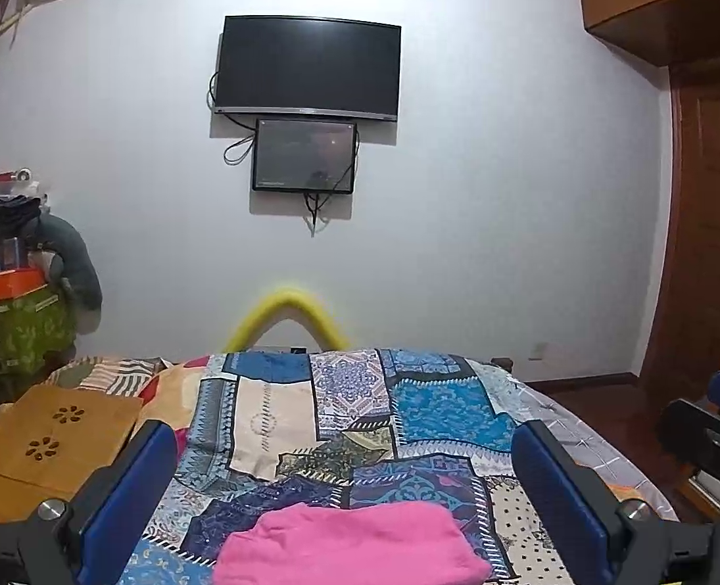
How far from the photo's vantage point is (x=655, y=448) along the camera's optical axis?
4.810 ft

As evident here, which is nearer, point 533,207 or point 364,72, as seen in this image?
point 364,72

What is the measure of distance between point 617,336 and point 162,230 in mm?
2491

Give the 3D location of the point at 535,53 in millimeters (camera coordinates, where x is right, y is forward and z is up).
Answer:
(867, 1598, 1176)

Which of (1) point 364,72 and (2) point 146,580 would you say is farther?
(1) point 364,72

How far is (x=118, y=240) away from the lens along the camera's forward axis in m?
1.484

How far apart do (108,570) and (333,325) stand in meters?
1.667

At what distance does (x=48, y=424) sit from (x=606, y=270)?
8.048 ft

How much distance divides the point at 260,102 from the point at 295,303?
0.828 m

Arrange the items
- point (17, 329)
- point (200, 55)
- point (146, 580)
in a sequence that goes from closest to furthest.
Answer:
1. point (146, 580)
2. point (17, 329)
3. point (200, 55)

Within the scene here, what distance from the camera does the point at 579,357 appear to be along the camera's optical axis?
205.9cm

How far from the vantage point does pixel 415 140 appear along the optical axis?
1.613 meters

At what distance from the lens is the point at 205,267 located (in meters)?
1.585

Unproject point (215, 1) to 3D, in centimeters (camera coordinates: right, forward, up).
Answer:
(-59.9, 132.0, 125.6)

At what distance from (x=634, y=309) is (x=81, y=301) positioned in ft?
9.662

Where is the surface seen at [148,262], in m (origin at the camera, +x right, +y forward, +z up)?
(-0.881, 1.531, 0.133)

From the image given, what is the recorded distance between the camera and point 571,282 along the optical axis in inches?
75.78

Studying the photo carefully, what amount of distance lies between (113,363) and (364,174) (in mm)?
1175

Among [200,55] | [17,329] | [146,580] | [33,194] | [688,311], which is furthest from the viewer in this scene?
[688,311]

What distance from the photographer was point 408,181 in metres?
1.650

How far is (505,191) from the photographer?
1738 mm

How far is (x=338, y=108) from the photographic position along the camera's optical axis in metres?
1.465

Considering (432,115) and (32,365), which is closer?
(32,365)
